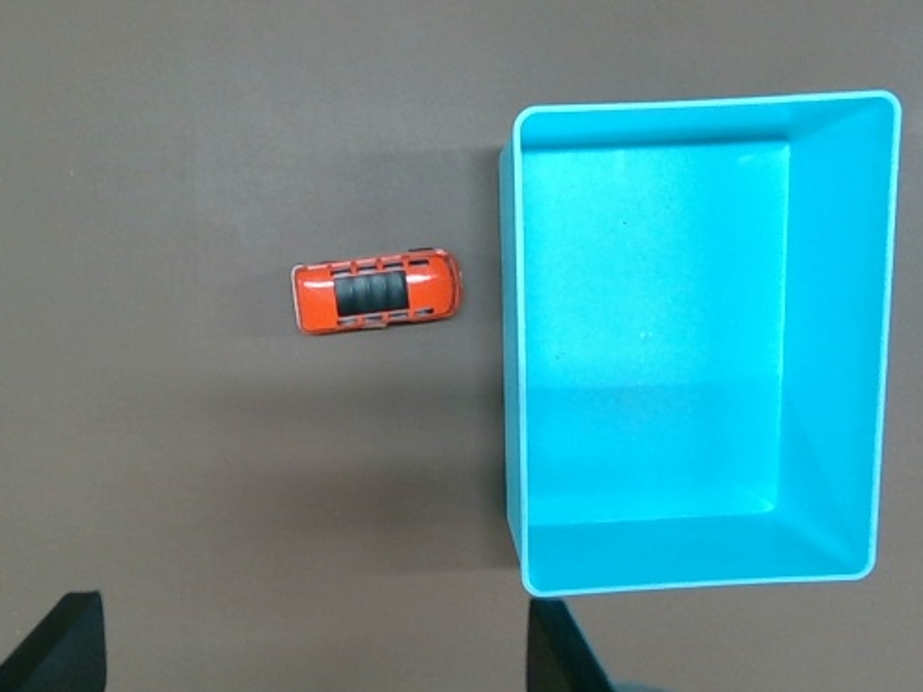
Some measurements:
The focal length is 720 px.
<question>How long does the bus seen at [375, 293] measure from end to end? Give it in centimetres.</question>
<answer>12.0 centimeters</answer>
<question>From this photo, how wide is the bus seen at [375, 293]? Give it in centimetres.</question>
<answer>5.0 centimeters</answer>
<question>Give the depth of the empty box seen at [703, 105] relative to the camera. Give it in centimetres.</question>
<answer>43.4 centimeters</answer>
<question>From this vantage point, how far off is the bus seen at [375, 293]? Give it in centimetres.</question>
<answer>50.3 centimeters</answer>
